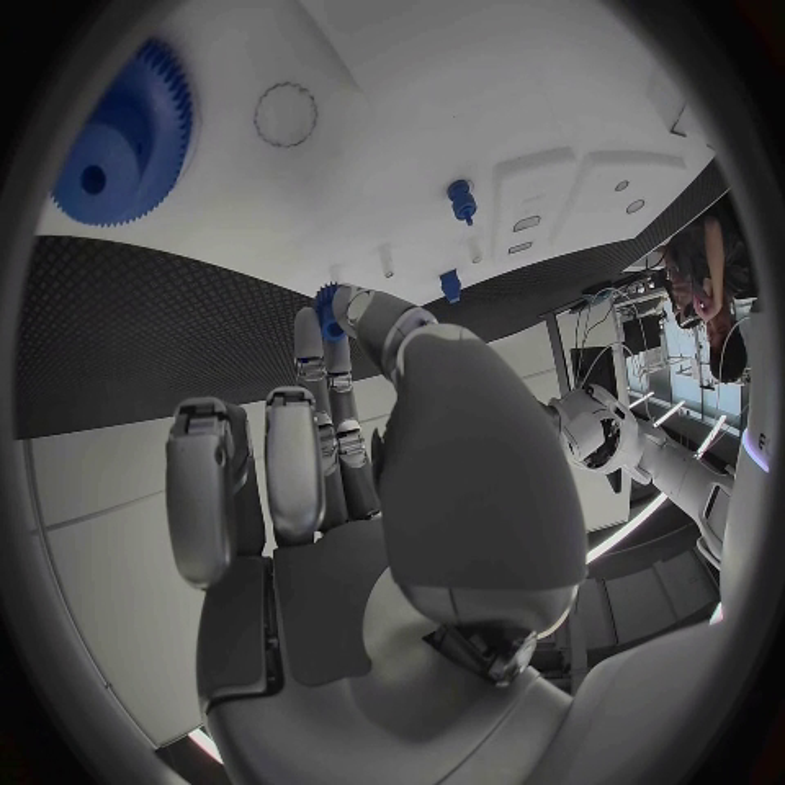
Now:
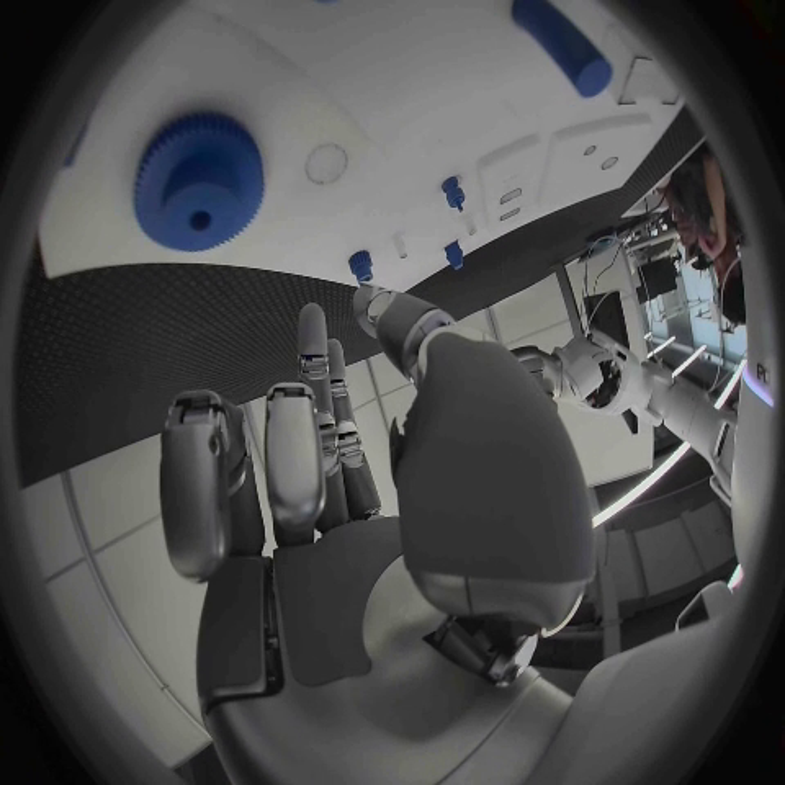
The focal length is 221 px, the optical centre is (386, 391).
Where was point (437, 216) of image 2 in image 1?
[436, 233]
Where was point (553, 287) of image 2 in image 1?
[543, 335]
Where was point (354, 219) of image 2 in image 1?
[327, 213]
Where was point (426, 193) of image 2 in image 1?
[426, 195]
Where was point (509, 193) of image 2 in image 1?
[525, 220]
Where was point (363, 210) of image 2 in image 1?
[340, 201]
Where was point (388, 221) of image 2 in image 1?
[374, 225]
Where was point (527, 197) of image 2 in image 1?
[543, 229]
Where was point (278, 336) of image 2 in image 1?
[241, 347]
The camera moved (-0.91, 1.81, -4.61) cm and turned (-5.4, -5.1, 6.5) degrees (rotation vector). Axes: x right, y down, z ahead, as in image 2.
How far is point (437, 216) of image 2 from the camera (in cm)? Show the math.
Match in image 1: (436, 233)
Lens distortion: too large to triangulate
Estimated depth ≈ 18.2 cm
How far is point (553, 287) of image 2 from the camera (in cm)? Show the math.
Match in image 1: (543, 335)
Lens distortion: too large to triangulate
Estimated depth ≈ 103.3 cm
